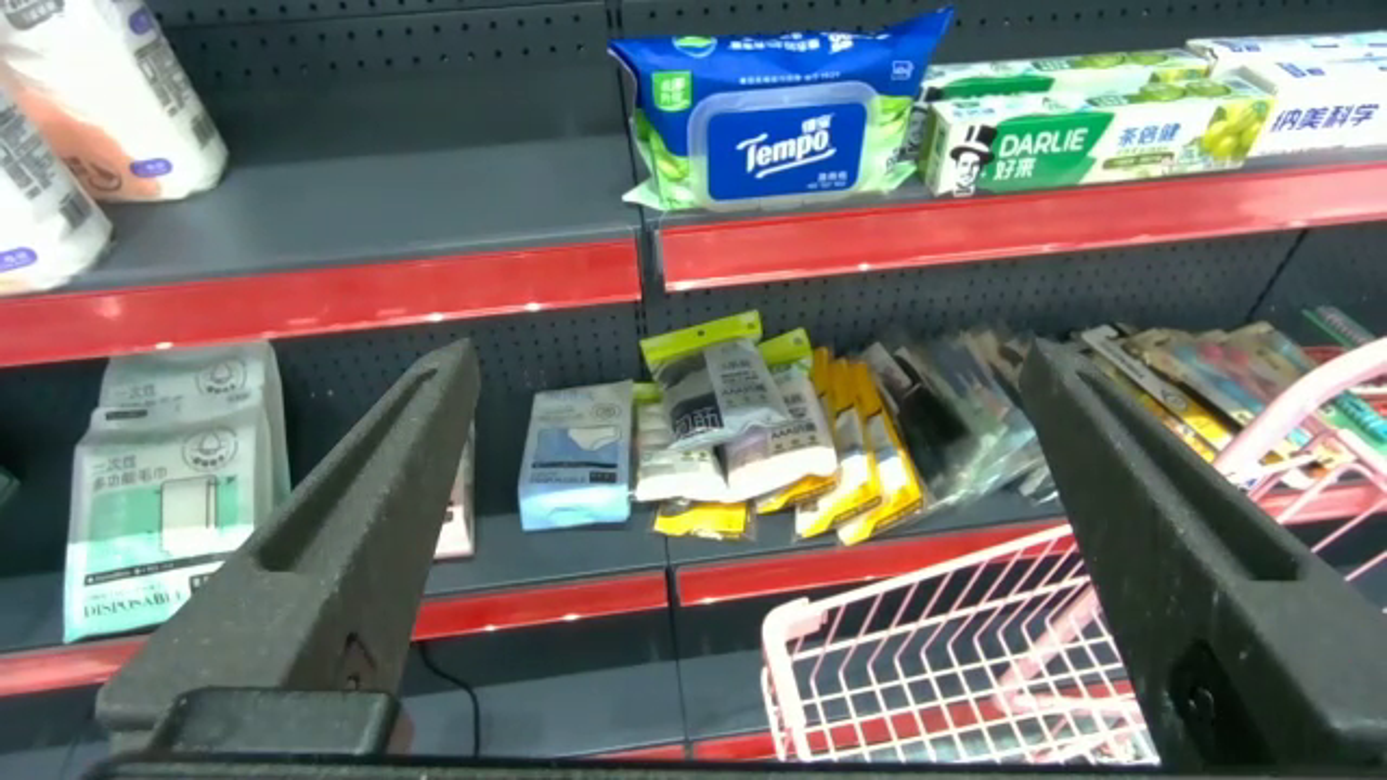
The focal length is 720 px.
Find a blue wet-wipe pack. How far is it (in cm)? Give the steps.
Location: (772, 111)
Edges: (633, 129), (913, 102)
Apparent span = √((913 - 633)² + (129 - 102)²) = 281 px
True span ≈ 16.8 cm
Depth = focal length · true span / apparent span = 720 · 16.8 / 281 = 43.0 cm
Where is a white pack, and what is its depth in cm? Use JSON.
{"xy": [94, 76], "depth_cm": 43.9}
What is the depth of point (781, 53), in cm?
40.1
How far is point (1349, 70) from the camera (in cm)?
47.9
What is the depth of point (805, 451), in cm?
75.1
